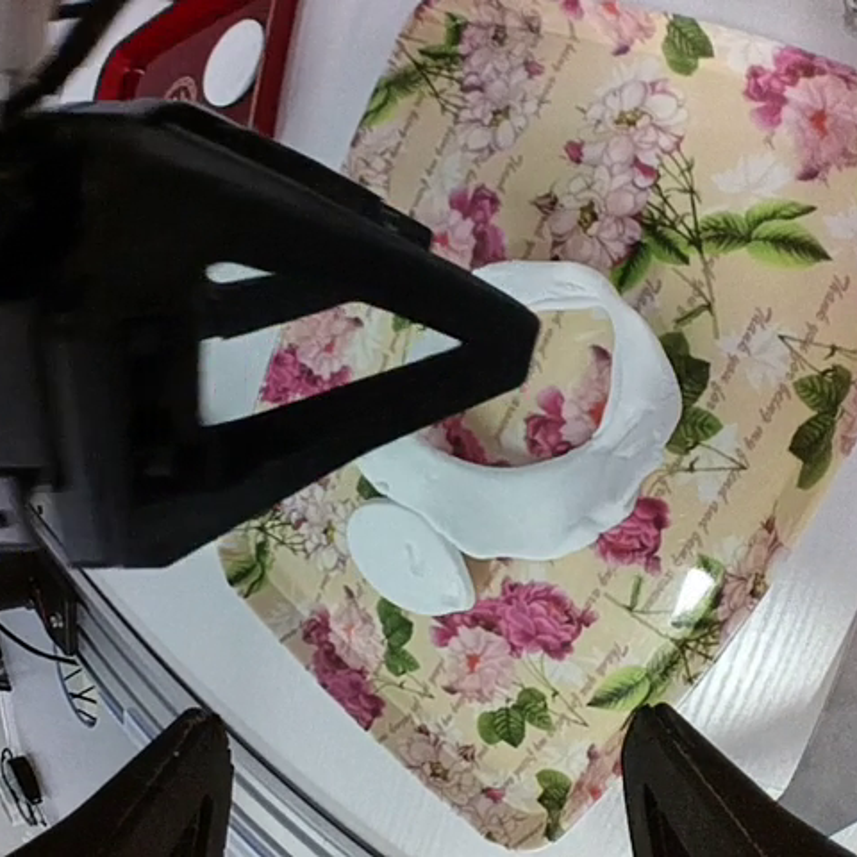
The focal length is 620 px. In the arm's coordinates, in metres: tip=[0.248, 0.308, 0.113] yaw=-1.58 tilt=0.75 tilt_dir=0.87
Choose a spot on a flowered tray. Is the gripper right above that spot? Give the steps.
Flowered tray: at (759, 191)
Going straight down, the gripper lands at: (644, 582)
Offset right in the image ~ 0.041 m
Offset up in the image ~ 0.121 m
Image right, in the arm's axes = (cos(yaw), sin(yaw)) = (cos(-1.58), sin(-1.58)) = (-0.009, -1.000)
Image up, in the arm's axes = (-sin(yaw), cos(yaw)) = (1.000, -0.009)
Move = offset right * image right + offset up * image up = 0.041 * (-0.009, -1.000) + 0.121 * (1.000, -0.009) = (0.121, -0.042) m
Goal = tip + move = (0.248, 0.308) + (0.121, -0.042) = (0.369, 0.266) m
Length of the move = sqrt(0.121**2 + (-0.042)**2) = 0.128 m
Lined up (within 0.02 m)? 0.128 >= 0.02, so no
